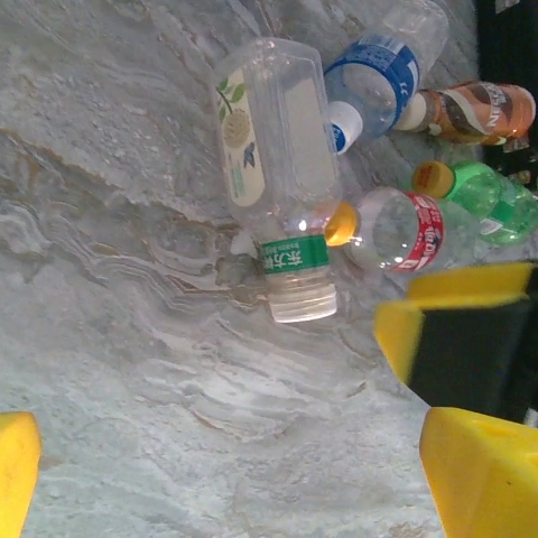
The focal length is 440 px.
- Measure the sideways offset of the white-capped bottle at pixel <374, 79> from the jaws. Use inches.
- Right by 4 in
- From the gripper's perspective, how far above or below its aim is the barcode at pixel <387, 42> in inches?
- Up by 3 in
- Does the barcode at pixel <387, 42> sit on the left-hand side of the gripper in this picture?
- No
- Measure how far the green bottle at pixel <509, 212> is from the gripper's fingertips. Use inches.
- Around 16 in
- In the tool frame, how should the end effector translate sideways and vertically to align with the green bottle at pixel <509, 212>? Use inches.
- Right by 10 in, down by 2 in
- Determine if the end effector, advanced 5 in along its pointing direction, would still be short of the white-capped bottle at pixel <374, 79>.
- Yes
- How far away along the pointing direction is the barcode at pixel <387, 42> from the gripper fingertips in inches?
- Around 11 in
